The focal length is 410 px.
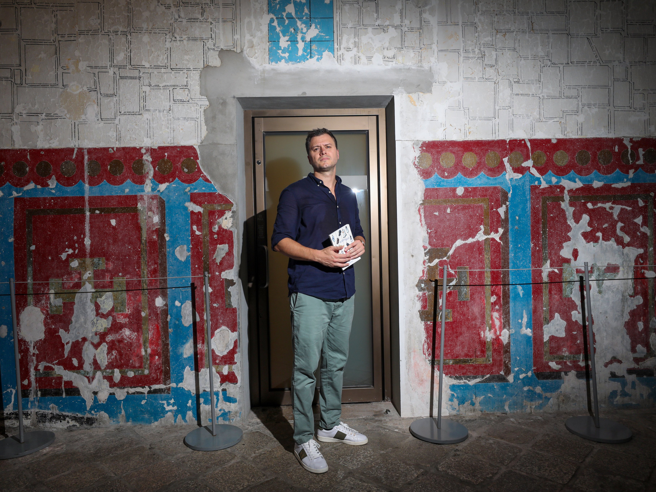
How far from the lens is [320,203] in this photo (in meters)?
2.33

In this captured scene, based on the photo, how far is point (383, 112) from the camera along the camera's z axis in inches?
116

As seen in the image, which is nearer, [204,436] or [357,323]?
[204,436]

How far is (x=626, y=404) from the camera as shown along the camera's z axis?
285cm

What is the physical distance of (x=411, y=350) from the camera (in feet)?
9.17

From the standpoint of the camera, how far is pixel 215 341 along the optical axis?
2.70 m

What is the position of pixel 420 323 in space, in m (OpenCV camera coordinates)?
(0.63, 0.53, 2.79)

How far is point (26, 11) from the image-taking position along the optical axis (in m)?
2.62

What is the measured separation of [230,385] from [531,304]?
2.12m

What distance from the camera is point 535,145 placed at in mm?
2789

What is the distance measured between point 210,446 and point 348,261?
137 centimetres

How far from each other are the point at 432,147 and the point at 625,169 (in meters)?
1.33

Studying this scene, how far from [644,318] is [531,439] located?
123 centimetres

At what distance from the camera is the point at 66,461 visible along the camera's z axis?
2.28 metres

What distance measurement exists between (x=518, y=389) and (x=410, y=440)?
0.90 metres

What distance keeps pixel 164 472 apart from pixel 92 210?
5.48ft

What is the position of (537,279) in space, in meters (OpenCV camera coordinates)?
(1.44, 0.23, 2.82)

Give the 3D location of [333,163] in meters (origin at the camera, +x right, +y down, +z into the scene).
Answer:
(0.03, -0.47, 2.34)

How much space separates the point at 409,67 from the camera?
8.99 feet
